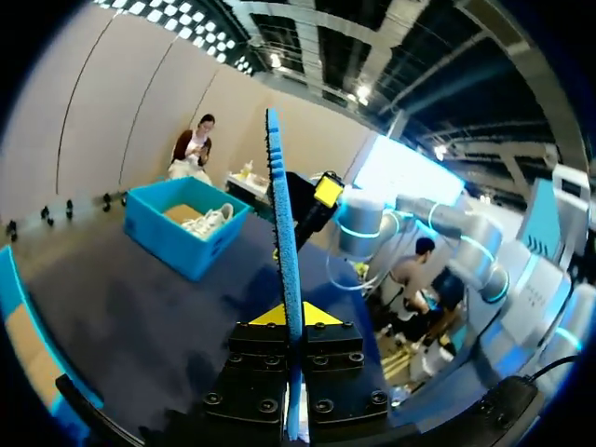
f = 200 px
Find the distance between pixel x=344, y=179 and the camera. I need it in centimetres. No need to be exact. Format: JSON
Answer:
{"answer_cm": 225}
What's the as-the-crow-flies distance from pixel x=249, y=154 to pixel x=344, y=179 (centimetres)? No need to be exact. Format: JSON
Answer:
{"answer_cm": 134}
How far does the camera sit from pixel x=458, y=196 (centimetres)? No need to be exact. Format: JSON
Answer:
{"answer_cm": 135}
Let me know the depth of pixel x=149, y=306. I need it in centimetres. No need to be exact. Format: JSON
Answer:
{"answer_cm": 32}
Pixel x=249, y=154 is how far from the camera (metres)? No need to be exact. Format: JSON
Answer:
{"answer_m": 2.55}
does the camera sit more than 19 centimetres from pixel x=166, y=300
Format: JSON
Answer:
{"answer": true}
